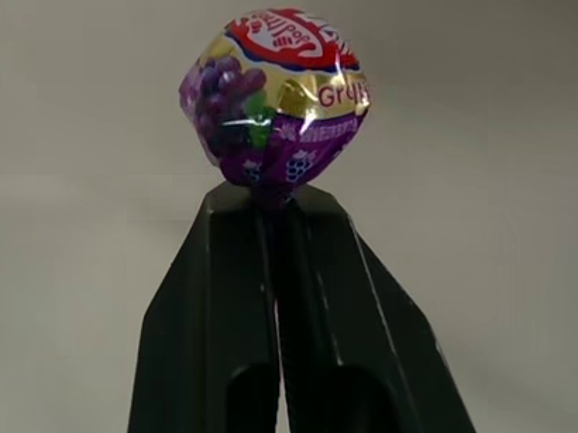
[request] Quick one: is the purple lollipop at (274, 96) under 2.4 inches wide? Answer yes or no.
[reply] yes
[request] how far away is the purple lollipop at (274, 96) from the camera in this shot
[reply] 3.0 inches, roughly.
